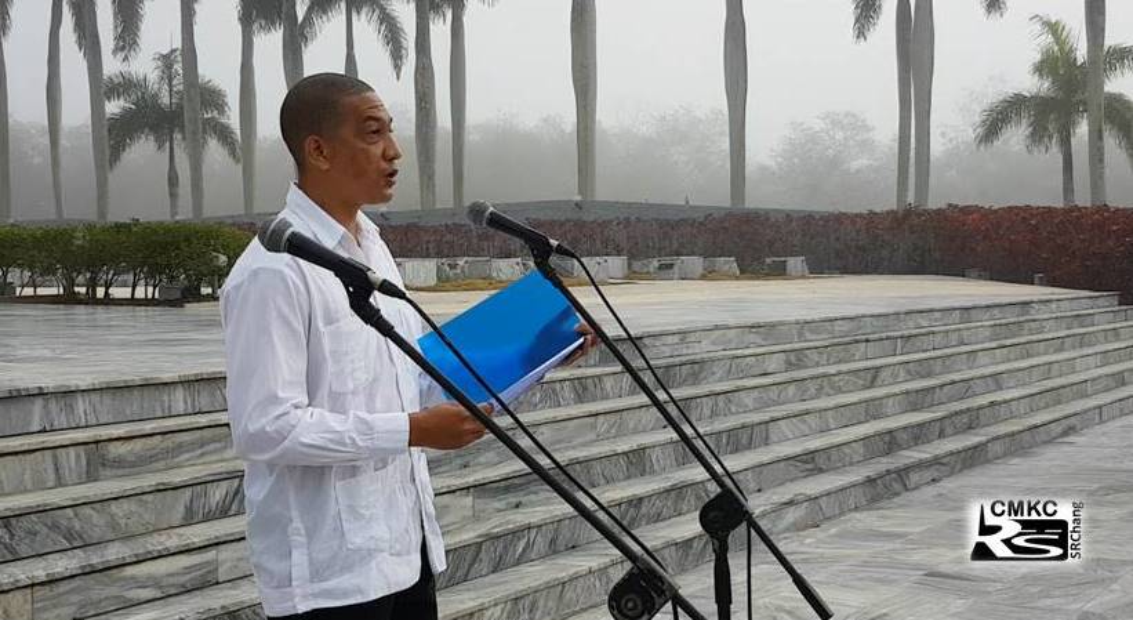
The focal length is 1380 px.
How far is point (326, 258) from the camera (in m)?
2.047
